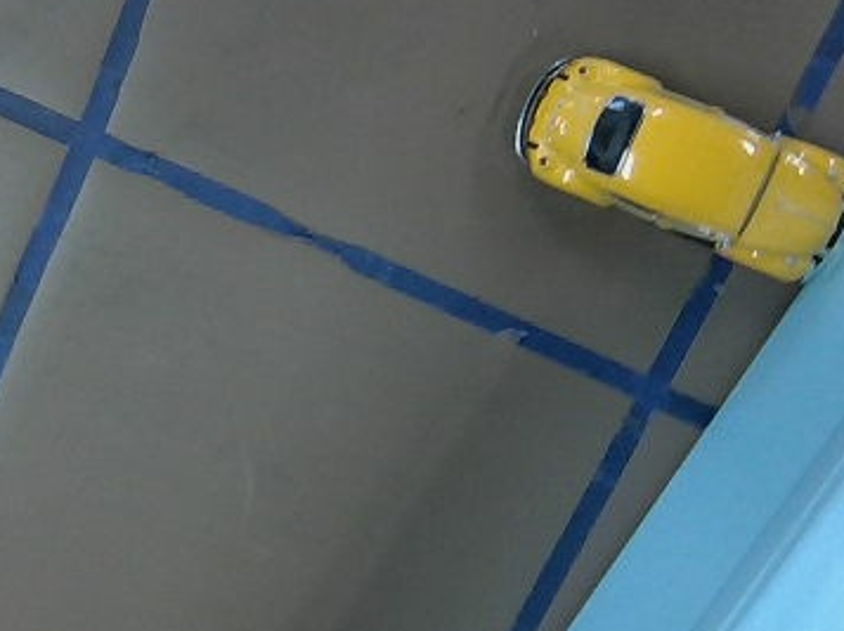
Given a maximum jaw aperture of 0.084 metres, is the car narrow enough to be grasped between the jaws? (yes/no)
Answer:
Yes.
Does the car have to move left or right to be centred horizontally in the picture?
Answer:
Left.
